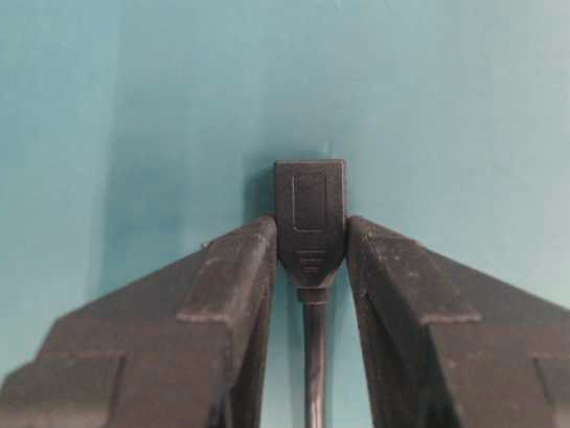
### Depth estimate for the surface at 555,52, please.
16.3 cm

### How far is the surface at 345,341 from me, looking through this camera?
16.8 cm

### distance from camera to the surface at 152,12?
16.1 cm

### Range to the surface at 235,180?
16.5 cm

